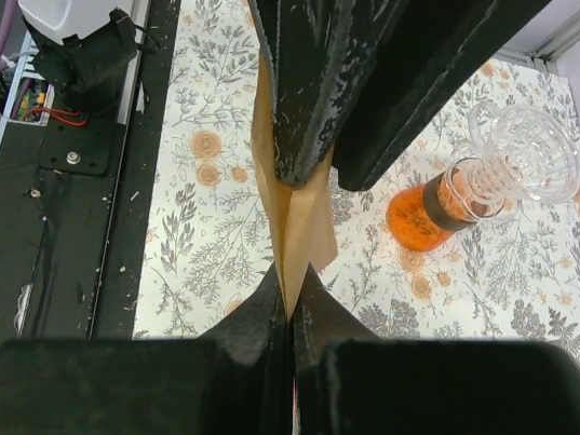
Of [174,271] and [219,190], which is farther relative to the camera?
[219,190]

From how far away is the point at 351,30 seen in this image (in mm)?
69

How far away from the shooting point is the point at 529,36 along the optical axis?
0.79 metres

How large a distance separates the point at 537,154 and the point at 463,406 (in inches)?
17.82

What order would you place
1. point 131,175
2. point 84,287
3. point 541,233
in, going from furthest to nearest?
point 541,233 → point 131,175 → point 84,287

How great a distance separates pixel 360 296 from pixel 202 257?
19.9 cm

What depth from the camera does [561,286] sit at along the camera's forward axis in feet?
2.04

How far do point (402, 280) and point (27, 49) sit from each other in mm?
542

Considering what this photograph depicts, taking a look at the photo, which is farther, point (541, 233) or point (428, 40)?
point (541, 233)

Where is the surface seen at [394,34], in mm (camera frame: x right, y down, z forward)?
(22, -39, 88)

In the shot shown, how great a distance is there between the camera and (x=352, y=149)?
105 mm

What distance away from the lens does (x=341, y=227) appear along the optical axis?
0.55 meters

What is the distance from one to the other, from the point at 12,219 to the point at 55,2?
0.23m

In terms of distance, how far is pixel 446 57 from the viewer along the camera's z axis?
3.11 inches

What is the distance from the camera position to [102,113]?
48.7cm

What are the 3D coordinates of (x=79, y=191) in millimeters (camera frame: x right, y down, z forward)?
(-233, -29, 468)

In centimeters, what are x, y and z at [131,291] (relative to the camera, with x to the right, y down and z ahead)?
(-17.2, 8.1, 46.0)

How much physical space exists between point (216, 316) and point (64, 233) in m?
0.18

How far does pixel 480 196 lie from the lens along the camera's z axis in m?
0.45

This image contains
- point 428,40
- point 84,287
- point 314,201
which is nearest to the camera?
point 428,40

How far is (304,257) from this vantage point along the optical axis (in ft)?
0.36

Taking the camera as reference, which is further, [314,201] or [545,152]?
[545,152]

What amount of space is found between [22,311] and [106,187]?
152 mm
